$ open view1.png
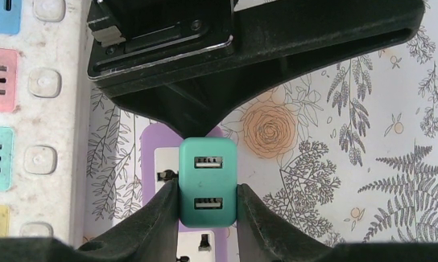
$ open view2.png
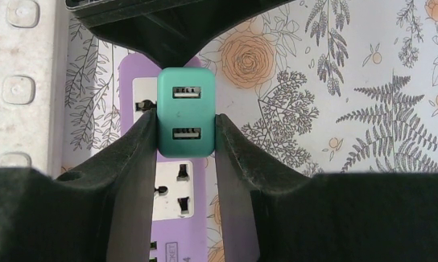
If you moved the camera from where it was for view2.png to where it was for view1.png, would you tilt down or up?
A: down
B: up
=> B: up
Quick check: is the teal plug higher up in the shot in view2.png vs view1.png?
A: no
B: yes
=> B: yes
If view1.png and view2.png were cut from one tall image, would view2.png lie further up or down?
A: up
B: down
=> B: down
